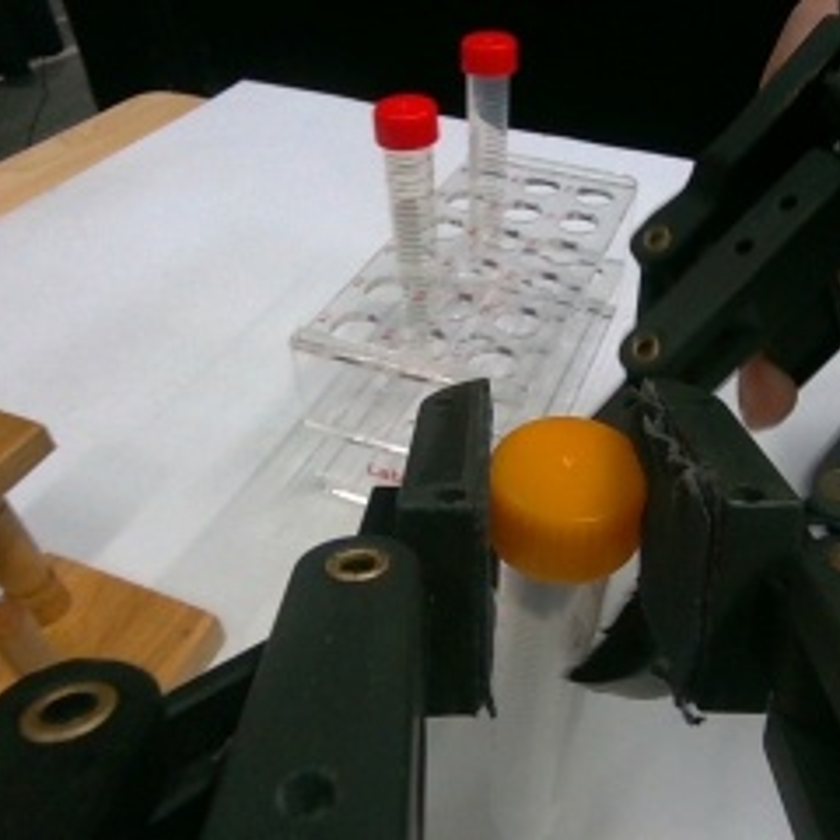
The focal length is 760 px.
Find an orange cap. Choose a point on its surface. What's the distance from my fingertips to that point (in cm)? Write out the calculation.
Where the fingertips would meet: at (558, 471), depth ~ 11.4 cm
Orange cap: at (568, 495), depth ~ 8.5 cm
Forward = object depth - fingertip depth = 8.5 - 11.4 = -2.9 cm
Right of the fingertips ~ -0.1 cm
Down from the fingertips ~ 0.1 cm
Straight-line distance = sqrt(forward**2 + right**2 + down**2) = sqrt((-2.9)**2 + (-0.1)**2 + 0.1**2) = 2.9 cm
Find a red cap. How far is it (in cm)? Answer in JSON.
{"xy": [491, 47], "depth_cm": 29.2}
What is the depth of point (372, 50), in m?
1.10
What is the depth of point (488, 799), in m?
0.21
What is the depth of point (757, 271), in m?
0.13
